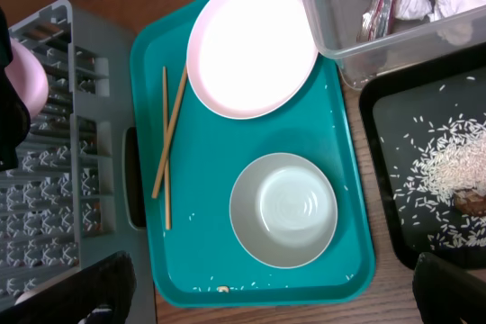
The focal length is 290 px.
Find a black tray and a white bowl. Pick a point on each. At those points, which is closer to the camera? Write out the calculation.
Black tray: at (402, 95), depth: about 30.6 cm
White bowl: at (282, 202), depth: about 34.7 cm
Depths: 30.6 < 34.7
Answer: black tray
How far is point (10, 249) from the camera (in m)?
0.533
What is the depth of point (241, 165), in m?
0.376
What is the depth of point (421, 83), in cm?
29.5
